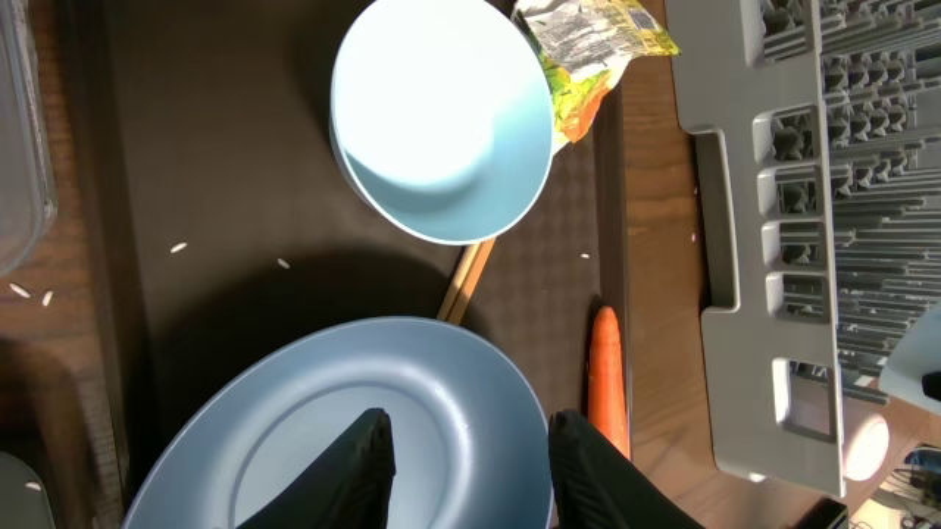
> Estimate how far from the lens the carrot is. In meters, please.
0.332
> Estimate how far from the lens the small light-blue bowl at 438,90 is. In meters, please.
0.264
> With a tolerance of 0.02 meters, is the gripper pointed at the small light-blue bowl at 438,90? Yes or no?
no
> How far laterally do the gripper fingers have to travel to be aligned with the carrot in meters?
right: 0.092
